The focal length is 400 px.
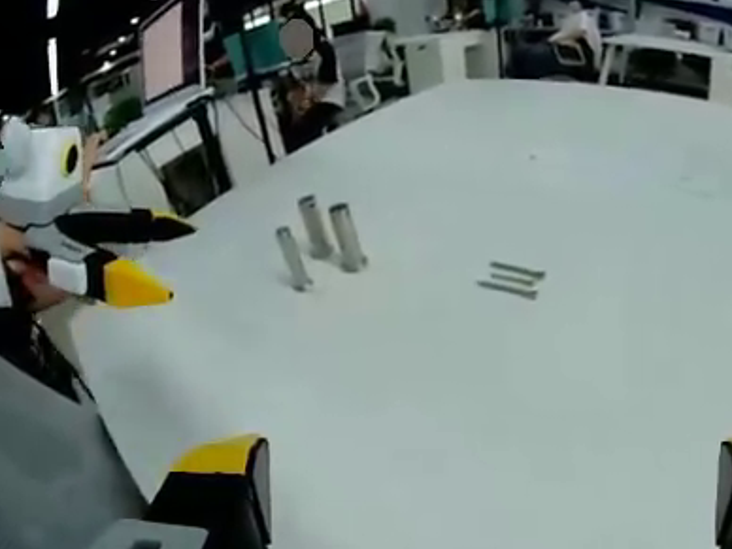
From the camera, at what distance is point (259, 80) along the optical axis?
183.8 centimetres

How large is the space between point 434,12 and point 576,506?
6.08 m

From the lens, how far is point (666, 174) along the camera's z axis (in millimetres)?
400

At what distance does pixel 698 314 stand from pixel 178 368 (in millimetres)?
449

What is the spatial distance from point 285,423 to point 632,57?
4350mm

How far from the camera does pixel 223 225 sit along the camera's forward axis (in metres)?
0.57

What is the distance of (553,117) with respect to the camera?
2.143ft

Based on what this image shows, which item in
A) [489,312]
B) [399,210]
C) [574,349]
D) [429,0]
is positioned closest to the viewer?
[574,349]

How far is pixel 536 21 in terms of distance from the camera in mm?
4221

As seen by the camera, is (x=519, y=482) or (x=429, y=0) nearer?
(x=519, y=482)

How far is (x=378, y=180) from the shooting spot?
0.56 m

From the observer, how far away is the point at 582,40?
3.26 meters

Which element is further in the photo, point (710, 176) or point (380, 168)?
point (380, 168)

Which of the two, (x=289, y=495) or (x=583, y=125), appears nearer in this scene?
(x=289, y=495)

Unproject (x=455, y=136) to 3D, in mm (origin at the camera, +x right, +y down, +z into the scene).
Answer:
(147, -239, 651)

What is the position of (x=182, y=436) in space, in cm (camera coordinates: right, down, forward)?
(-15.3, 12.3, 27.6)

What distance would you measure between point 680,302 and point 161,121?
2.745 feet

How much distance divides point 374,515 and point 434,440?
0.06 metres

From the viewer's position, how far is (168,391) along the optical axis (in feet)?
1.05

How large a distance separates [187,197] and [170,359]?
2.57 metres

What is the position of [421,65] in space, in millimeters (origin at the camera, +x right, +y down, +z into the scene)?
(408, -1873, 3228)

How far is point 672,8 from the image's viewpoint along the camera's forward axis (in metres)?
2.89

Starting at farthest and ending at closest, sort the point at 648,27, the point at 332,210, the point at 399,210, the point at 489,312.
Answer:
the point at 648,27 → the point at 399,210 → the point at 332,210 → the point at 489,312
